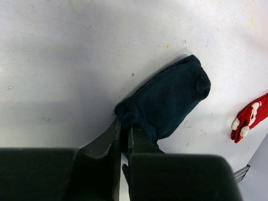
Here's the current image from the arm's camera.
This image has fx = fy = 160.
L/R of the navy sock near (167,101) w.r.t. gripper: right
